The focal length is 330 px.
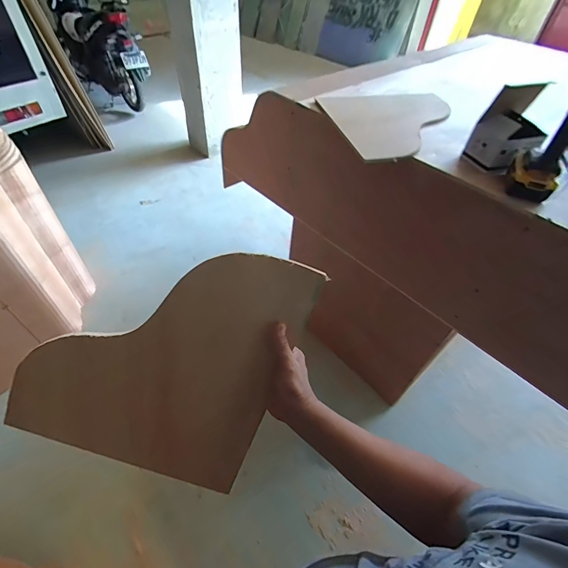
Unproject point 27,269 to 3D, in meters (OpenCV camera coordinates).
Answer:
(-1.081, -0.059, 1.355)

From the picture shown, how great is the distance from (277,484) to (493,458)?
1.101m

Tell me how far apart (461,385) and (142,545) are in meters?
1.598

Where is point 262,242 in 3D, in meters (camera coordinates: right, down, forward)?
(-0.150, -0.279, 2.236)

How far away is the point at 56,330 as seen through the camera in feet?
5.002

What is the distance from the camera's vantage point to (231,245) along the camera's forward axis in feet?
7.270

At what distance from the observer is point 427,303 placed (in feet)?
3.333

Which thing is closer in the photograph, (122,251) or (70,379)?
(70,379)

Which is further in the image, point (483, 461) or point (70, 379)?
point (483, 461)

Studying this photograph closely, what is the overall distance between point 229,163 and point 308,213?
46.4 centimetres

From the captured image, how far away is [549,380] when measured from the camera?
82.7cm

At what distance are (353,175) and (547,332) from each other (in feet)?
2.076

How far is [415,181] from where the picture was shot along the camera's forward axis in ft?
2.757

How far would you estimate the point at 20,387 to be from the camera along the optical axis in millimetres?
494

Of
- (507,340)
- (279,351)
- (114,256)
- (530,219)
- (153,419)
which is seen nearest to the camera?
(279,351)

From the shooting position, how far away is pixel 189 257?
86.97 inches

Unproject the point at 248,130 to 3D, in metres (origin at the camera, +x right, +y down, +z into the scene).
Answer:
(-0.131, -0.561, 1.224)

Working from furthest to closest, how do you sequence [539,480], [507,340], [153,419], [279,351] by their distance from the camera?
[539,480], [507,340], [153,419], [279,351]

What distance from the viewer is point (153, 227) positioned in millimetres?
2346

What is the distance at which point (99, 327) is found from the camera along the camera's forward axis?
178.7 centimetres

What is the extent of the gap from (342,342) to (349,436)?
115.5 centimetres

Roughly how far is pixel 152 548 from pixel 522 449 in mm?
1675

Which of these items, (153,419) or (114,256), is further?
(114,256)
